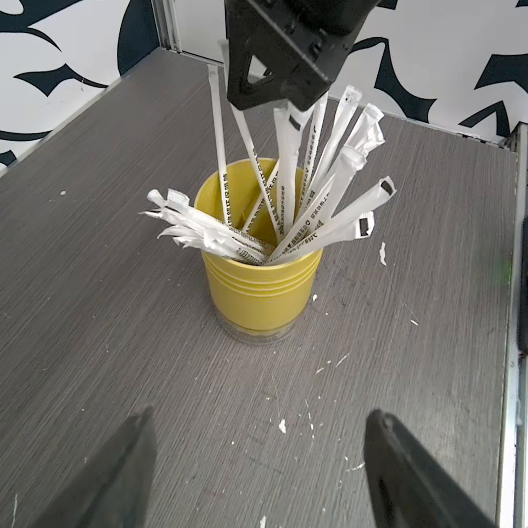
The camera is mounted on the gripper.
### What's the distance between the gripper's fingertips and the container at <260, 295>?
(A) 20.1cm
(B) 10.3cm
(A) 20.1cm

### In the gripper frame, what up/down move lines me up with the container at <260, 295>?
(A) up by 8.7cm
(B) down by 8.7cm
(B) down by 8.7cm

